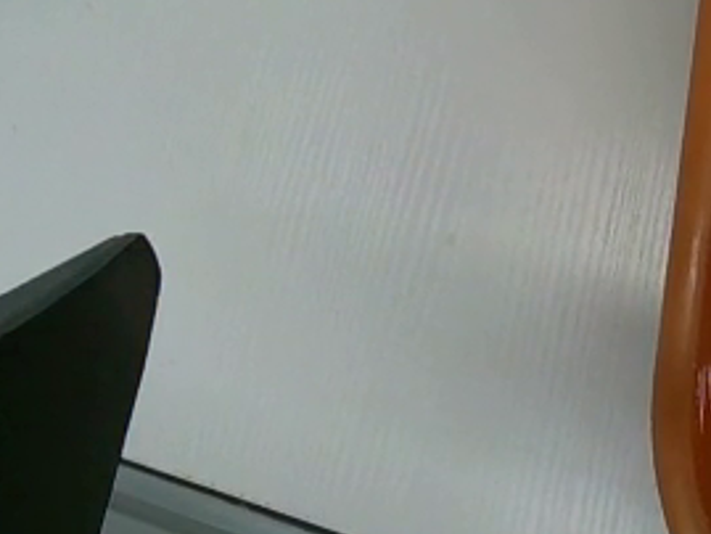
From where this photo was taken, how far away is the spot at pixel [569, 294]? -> Maybe 39.4 centimeters.
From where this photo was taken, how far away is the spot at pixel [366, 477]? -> Maybe 42.5 centimeters.
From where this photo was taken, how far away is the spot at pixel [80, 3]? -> Maybe 47.9 centimeters.
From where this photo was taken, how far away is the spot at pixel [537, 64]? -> Maybe 39.9 centimeters.
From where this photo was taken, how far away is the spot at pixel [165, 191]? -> Maybe 46.1 centimeters.
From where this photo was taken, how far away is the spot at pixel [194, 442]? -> Maybe 45.4 centimeters.
